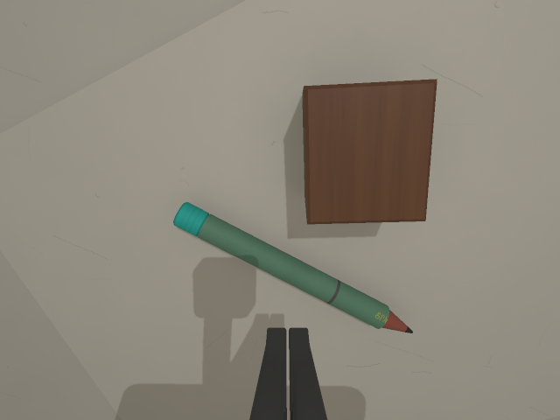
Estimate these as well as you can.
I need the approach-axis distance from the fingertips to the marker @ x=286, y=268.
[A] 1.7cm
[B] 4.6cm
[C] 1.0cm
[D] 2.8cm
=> [B]
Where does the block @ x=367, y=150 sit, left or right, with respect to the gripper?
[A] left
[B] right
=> [B]
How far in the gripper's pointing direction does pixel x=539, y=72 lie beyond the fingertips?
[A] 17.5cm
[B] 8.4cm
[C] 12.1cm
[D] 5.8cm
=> [D]
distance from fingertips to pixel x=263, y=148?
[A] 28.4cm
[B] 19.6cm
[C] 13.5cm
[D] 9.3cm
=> [D]
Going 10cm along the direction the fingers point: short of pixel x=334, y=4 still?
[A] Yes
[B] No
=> [B]
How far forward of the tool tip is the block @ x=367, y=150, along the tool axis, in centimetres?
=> 1.3cm
